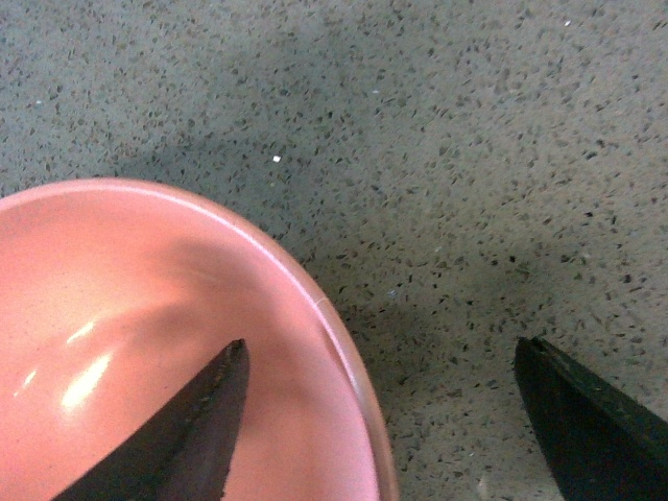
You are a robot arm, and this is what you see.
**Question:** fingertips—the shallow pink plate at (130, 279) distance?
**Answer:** 3.0 inches.

